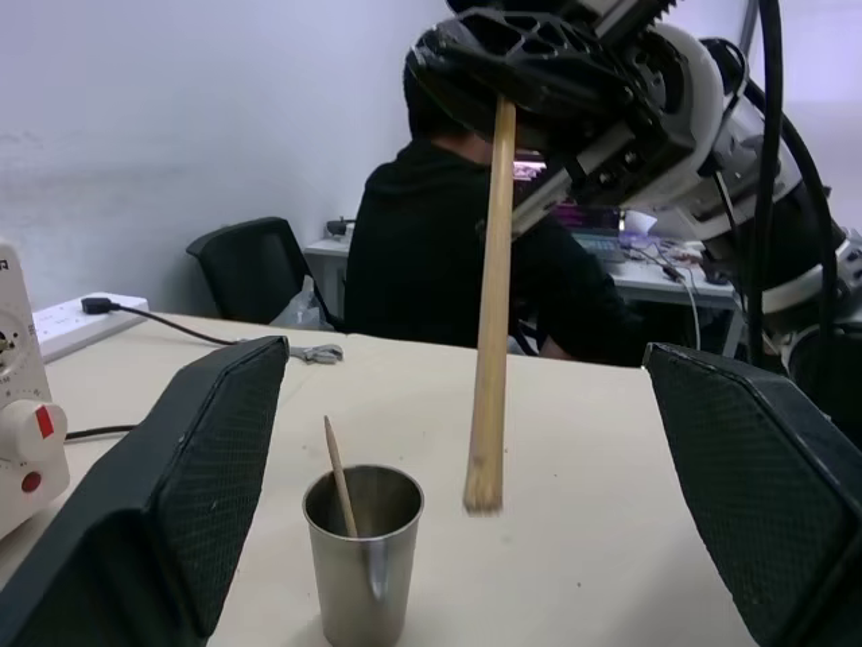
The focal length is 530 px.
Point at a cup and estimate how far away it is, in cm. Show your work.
Location: (362, 553)
Endpoints: (313, 556), (412, 556)
Size in pixels = 412 - 313 = 99 px
Actual size ≈ 5.2 cm
Distance = focal length × actual size / size in pixels = 530 × 5.2 / 99 = 27.8 cm
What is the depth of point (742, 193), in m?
0.241
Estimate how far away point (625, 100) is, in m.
0.166
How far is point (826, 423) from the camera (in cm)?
6.7
